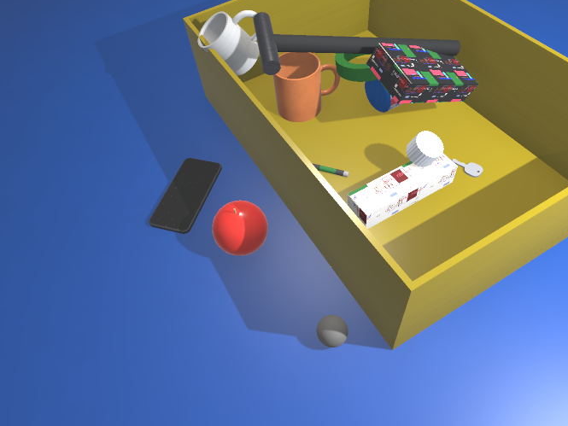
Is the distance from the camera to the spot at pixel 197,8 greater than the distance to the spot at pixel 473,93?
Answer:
Yes
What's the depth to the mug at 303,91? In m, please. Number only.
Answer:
0.754
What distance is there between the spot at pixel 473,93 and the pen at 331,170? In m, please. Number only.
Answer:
0.297
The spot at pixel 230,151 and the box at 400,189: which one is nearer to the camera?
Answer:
box at 400,189
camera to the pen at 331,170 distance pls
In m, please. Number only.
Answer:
0.722
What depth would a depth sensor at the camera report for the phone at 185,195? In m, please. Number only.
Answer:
0.723
